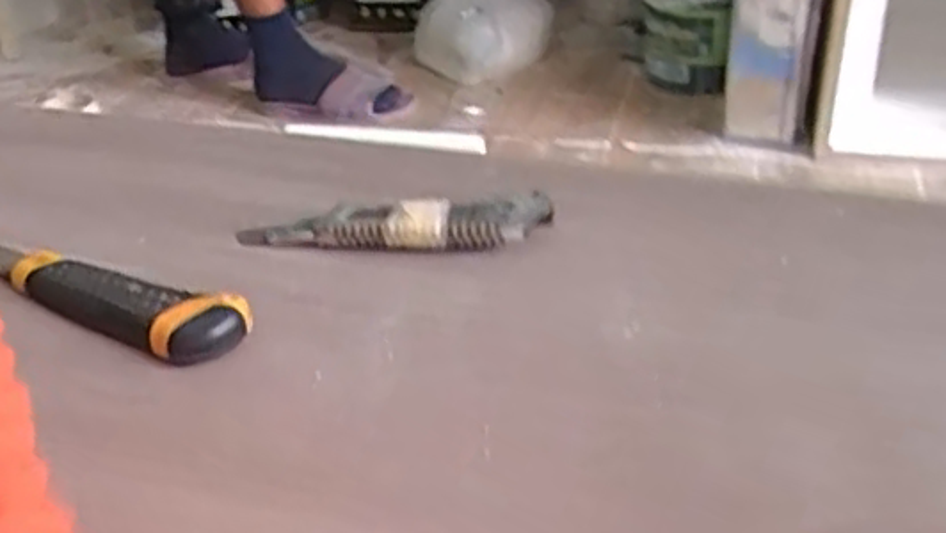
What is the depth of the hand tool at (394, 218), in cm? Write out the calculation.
Edge pixels: (236, 237), (554, 218)
Actual span across the view ≈ 16.6 cm
Apparent span = √((554 − 236)² + (237 − 218)²) = 319 px
Focal length ≈ 1020 px
Distance = focal length × actual span ÷ apparent span = 1020 × 16.6 ÷ 319 = 53.1 cm
